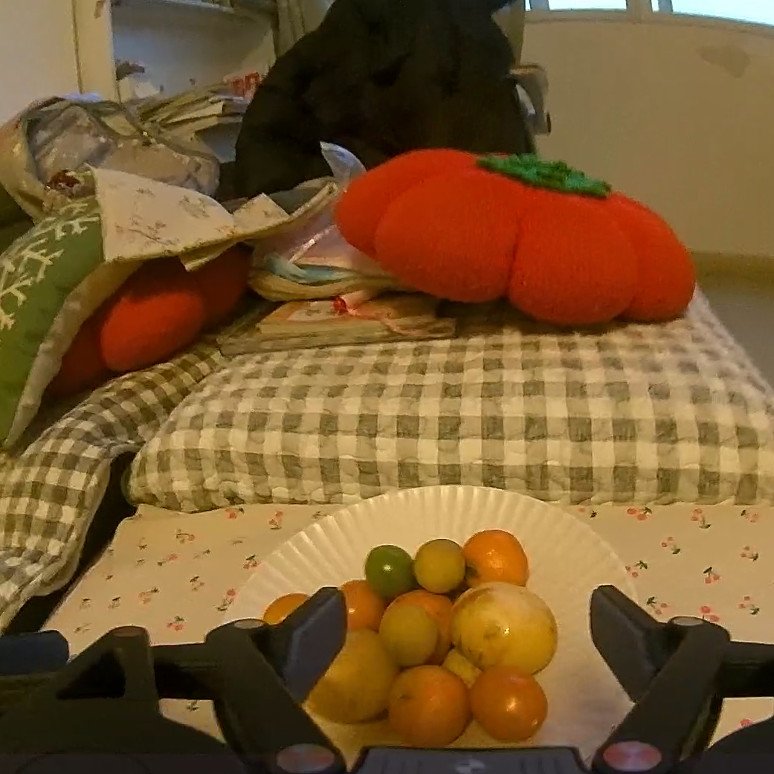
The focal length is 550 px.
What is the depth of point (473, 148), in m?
0.879
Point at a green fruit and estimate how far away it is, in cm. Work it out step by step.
Location: (387, 565)
Endpoints: (368, 581), (412, 559)
Apparent span = sqrt((412 - 368)^2 + (581 - 559)^2) = 49 px
Actual span ≈ 2.5 cm
Distance = focal length * actual span / apparent span = 550 * 2.5 / 49 = 28.1 cm
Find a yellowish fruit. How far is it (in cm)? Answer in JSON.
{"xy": [354, 689], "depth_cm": 22.4}
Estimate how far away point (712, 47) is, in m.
1.503
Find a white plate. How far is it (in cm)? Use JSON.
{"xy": [573, 561], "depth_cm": 28.9}
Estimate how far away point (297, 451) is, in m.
0.399
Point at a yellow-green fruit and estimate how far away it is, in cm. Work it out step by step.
Location: (407, 632)
Endpoints: (386, 611), (431, 656)
Apparent span = sqrt((431 - 386)^2 + (656 - 611)^2) = 64 px
Actual span ≈ 2.9 cm
Distance = focal length * actual span / apparent span = 550 * 2.9 / 64 = 24.9 cm
